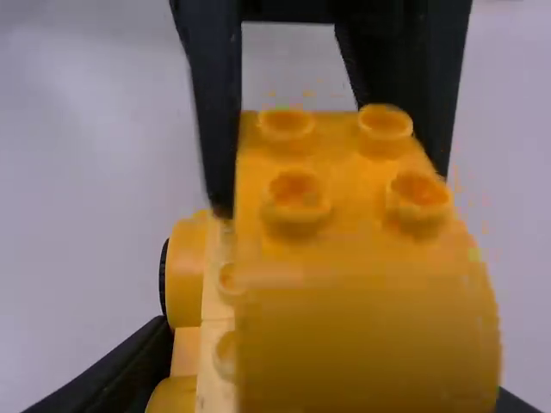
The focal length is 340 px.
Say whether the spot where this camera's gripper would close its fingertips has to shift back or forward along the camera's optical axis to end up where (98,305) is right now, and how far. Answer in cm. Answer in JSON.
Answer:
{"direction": "forward", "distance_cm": 1.9}

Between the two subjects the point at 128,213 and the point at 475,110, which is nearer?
the point at 128,213

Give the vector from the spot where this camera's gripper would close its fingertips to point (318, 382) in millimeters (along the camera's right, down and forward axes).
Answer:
(4, -14, -53)

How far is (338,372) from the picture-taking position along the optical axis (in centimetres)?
4.1

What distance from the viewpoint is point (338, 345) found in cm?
4.0

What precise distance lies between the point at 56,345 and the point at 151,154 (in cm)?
9.2

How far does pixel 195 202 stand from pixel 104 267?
43mm

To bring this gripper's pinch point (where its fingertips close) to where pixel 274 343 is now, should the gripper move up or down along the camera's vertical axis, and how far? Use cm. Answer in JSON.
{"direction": "up", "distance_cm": 1.9}

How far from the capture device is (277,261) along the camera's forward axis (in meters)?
0.041

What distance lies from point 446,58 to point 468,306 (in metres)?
0.044

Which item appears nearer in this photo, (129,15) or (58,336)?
(58,336)

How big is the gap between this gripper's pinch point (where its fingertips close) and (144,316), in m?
0.048

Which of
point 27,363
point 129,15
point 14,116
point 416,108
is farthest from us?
point 129,15

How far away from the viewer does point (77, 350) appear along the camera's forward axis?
104mm

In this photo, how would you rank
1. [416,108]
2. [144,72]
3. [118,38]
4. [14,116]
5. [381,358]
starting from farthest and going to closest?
[118,38] → [144,72] → [14,116] → [416,108] → [381,358]

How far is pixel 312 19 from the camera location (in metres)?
0.116

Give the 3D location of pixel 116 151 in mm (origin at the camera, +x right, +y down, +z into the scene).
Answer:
(-79, -29, 165)

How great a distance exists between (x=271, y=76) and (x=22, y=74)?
156mm

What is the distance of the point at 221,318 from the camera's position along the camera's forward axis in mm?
62

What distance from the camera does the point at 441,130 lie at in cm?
6.2

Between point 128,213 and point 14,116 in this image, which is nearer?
point 128,213

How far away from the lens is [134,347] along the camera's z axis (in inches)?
2.82

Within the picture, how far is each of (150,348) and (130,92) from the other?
17.2cm

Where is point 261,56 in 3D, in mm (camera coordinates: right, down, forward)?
(-11, -106, 232)

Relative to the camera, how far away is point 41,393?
0.317ft

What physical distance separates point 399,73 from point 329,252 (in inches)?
1.73

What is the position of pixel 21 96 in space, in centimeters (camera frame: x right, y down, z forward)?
(-14.7, -6.6, 19.3)
